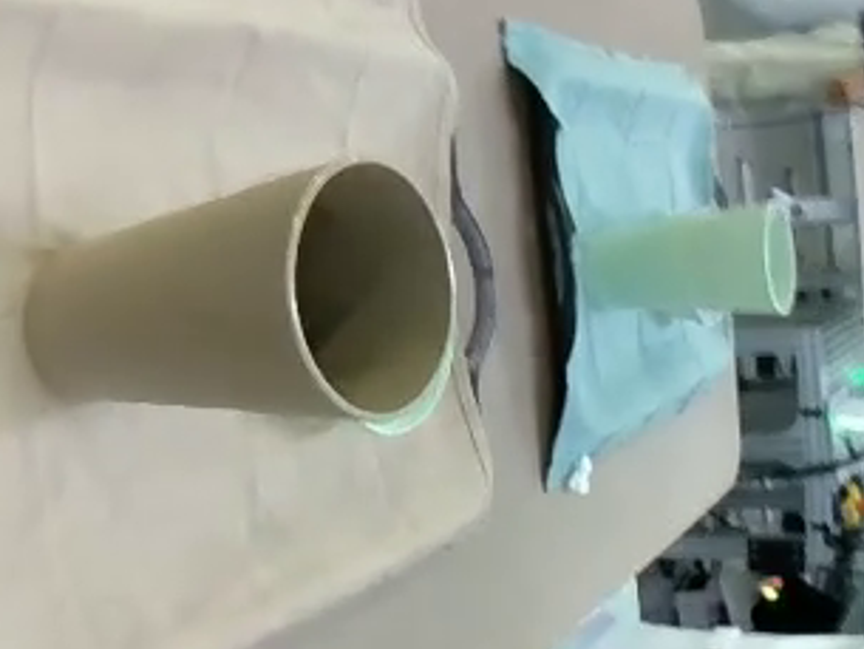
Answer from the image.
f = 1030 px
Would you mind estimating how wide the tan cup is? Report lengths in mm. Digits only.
72
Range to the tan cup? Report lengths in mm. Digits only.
296
